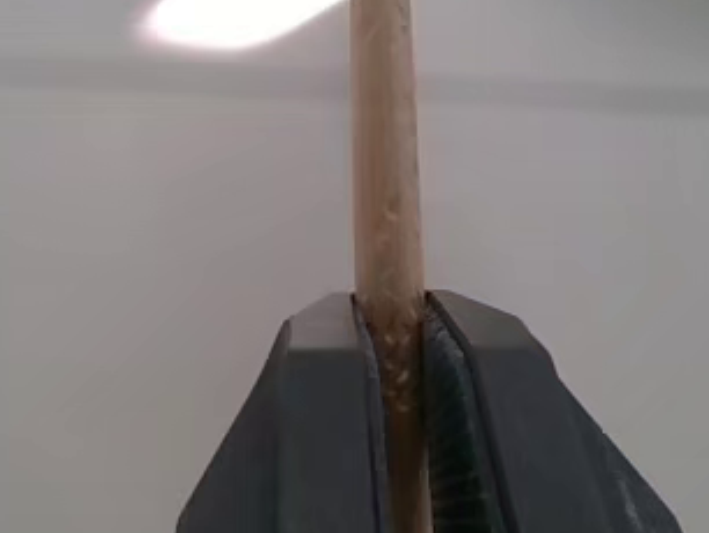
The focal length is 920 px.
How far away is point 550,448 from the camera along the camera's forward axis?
0.070 meters

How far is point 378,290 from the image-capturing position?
3.80 inches

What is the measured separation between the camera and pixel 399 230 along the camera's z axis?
0.323ft

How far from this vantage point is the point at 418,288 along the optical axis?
0.097 metres

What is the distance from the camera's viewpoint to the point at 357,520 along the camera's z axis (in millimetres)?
64

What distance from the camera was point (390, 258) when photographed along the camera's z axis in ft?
0.320

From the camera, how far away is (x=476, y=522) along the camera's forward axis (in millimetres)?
69

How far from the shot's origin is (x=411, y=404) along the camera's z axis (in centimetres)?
9.2
